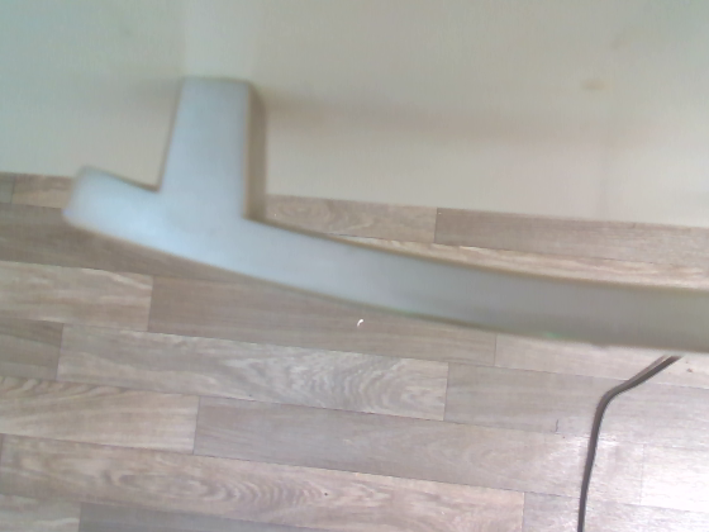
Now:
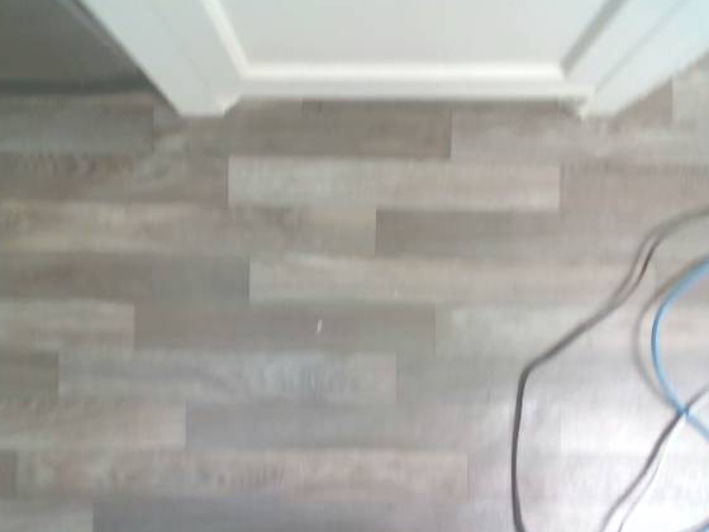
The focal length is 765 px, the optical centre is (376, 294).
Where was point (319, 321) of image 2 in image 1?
[360, 317]
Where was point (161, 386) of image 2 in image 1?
[172, 376]
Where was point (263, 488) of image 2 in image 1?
[277, 508]
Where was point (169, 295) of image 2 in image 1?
[191, 272]
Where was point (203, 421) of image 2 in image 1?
[215, 421]
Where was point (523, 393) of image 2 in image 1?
[600, 425]
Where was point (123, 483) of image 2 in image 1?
[117, 484]
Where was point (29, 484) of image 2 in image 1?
[13, 474]
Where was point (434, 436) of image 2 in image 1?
[486, 467]
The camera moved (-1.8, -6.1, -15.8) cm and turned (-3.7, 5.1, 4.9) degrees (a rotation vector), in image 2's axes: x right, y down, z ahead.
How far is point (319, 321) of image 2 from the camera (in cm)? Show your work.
In image 1: (360, 317)
Lens distortion: small
Corrected for the turn = (360, 317) rotated by (3.7, -5.1, -4.9) degrees = (292, 272)
Disparity in y = 272 - 321 = -49 px
Pixels from centre = 272 - 294 = -22 px
Depth = (focal length * move down - pixels from centre * move ahead) / disparity = (765 * (-6.1) - (-22) * (-15.8)) / (-49) = (-4666.5 - 347.6) / (-49) = -5014.1 / (-49) = 102.3 cm
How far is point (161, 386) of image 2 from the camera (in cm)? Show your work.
In image 1: (172, 376)
Lens distortion: small
Corrected for the turn = (172, 376) rotated by (3.7, -5.1, -4.9) degrees = (104, 348)
Disparity in x = 104 - 161 = -57 px
Pixels from centre = 104 - 376 = -272 px
Depth = (focal length * move right - pixels from centre * move ahead) / disparity = (765 * (-1.8) - (-272) * (-15.8)) / (-57) = (-1377 - 4297.6) / (-57) = -5674.6 / (-57) = 99.6 cm
